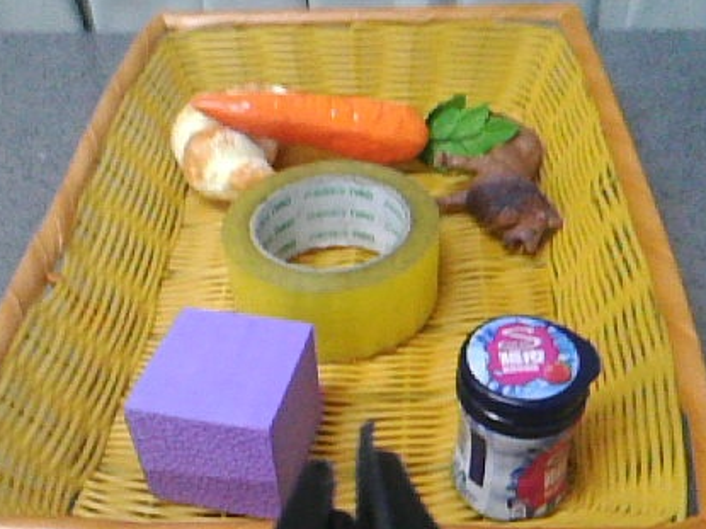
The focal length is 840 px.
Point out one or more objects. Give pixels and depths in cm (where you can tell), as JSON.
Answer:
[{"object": "tape", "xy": [334, 257]}, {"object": "purple block", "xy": [225, 409], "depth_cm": 31.1}, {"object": "yellow basket", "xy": [38, 315], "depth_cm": 37.9}, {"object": "jam jar", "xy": [524, 417], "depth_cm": 29.1}, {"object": "carrot", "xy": [310, 119], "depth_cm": 48.8}]

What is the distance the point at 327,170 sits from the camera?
1.504 feet

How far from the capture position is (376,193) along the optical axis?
1.467 ft

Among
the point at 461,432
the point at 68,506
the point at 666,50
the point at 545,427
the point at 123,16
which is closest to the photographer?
the point at 545,427

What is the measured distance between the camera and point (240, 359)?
0.331 metres

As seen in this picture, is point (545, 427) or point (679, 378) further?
point (679, 378)

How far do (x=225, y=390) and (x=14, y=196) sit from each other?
299mm

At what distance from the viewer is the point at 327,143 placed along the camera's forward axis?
49.8 cm

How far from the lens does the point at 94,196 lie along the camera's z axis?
45.1 cm

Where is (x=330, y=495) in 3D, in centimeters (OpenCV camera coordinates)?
(-0.3, 2.8, 10.0)

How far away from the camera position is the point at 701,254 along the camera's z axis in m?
0.479

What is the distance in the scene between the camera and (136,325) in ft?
1.406

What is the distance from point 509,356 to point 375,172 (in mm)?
177

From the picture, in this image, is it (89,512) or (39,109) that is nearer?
(89,512)

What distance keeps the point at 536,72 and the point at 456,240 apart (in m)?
0.141

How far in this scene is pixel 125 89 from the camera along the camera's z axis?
1.650 ft

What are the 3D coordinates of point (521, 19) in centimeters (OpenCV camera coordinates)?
(10.8, -15.7, 54.8)

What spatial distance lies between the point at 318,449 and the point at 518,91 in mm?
299
